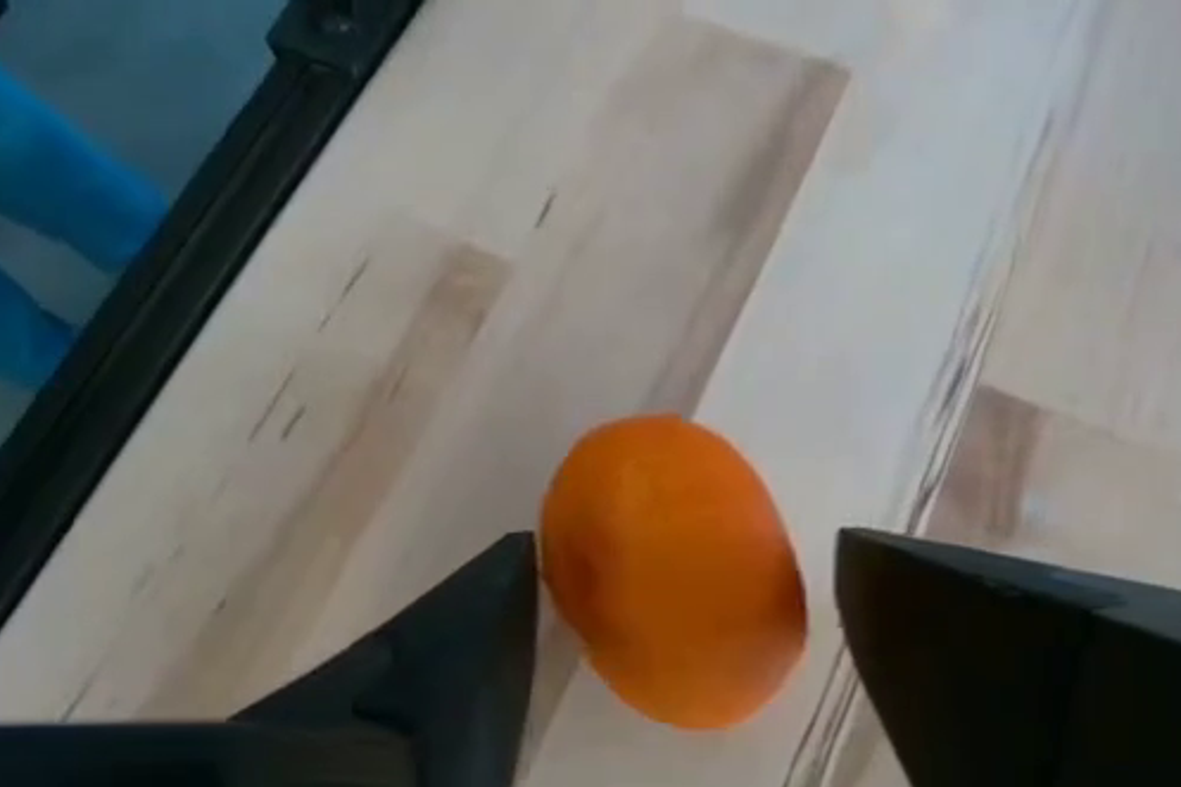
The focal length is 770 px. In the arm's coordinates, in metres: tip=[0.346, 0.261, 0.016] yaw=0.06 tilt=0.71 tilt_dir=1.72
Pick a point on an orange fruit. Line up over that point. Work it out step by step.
Orange fruit: pixel (676, 571)
Spot straight below the gripper: (695, 561)
Gap right in the image ≈ -0.003 m
Gap up in the image ≈ -0.003 m
Image right, in the arm's axes = (cos(yaw), sin(yaw)) = (cos(0.06), sin(0.06)) = (0.998, 0.060)
Image up, in the arm's axes = (-sin(yaw), cos(yaw)) = (-0.060, 0.998)
Move = gap right × image right + gap up × image up = -0.003 × (0.998, 0.060) + (-0.003) × (-0.060, 0.998) = (-0.003, -0.003) m
Target = tip + move = (0.346, 0.261) + (-0.003, -0.003) = (0.343, 0.258) m
Distance to move = √((-0.003)² + (-0.003)²) = 0.004 m
Lined up before the move (within 0.02 m)? 0.004 < 0.02, so yes
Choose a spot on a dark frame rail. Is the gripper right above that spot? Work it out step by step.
Dark frame rail: pixel (134, 357)
Spot straight below the gripper: (695, 561)
Gap right in the image ≈ -0.106 m
Gap up in the image ≈ 0.043 m
Image right, in the arm's axes = (cos(yaw), sin(yaw)) = (cos(0.06), sin(0.06)) = (0.998, 0.060)
Image up, in the arm's axes = (-sin(yaw), cos(yaw)) = (-0.060, 0.998)
Move = gap right × image right + gap up × image up = -0.106 × (0.998, 0.060) + 0.043 × (-0.060, 0.998) = (-0.108, 0.037) m
Target = tip + move = (0.346, 0.261) + (-0.108, 0.037) = (0.238, 0.298) m
Distance to move = √((-0.108)² + 0.037²) = 0.114 m
Lined up (within 0.02 m)? 0.114 ≥ 0.02, so no
